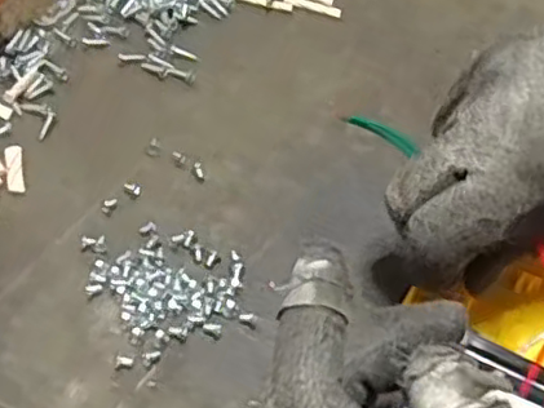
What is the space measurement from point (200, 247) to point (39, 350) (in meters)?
0.074

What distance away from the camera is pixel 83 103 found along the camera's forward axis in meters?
0.352

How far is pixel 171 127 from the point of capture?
1.146ft

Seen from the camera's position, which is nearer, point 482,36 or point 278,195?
point 278,195

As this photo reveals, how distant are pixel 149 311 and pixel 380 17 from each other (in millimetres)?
194

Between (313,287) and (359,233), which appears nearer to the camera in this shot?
(313,287)

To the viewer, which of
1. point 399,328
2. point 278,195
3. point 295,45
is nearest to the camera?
point 399,328

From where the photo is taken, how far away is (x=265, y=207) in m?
0.335

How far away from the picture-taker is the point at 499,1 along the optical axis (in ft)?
1.314

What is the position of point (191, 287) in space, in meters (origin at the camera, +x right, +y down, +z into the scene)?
(-0.032, 0.032, 0.307)

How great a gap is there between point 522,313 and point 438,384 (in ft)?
0.389

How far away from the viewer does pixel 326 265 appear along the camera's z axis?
215 mm

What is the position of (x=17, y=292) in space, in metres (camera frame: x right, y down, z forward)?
(-0.102, 0.035, 0.307)

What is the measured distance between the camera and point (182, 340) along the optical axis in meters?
0.299

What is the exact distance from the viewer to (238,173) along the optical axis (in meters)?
0.341

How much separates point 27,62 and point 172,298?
0.464 ft

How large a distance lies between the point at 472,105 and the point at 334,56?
5.43 inches

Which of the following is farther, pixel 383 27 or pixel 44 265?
pixel 383 27

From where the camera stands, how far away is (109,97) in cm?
35.6

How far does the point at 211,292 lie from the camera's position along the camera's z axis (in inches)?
12.10

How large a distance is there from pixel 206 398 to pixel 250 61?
0.535 feet

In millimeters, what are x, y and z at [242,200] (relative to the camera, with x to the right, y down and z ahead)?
(-13, -2, 335)

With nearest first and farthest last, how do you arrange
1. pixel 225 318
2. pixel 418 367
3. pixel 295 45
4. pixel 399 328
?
pixel 418 367 → pixel 399 328 → pixel 225 318 → pixel 295 45
